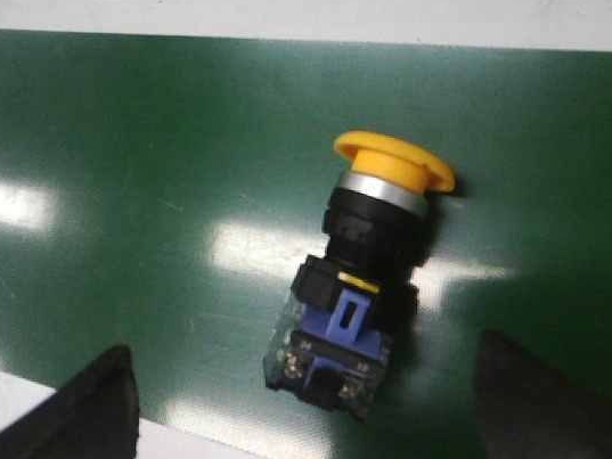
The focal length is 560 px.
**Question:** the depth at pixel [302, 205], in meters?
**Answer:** 0.183 m

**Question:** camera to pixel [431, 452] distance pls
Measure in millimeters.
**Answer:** 163 mm

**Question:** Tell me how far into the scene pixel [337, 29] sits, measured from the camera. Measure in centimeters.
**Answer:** 18.9 cm

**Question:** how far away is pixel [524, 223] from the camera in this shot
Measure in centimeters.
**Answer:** 16.2 cm

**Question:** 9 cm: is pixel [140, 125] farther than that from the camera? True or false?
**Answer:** true

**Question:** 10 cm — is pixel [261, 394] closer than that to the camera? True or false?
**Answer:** false

